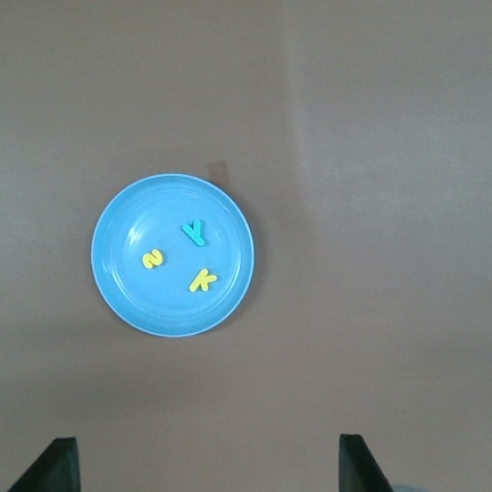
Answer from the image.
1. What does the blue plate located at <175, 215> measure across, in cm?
Looks like 19.7 cm.
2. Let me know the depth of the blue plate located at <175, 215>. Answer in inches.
21.5 in.
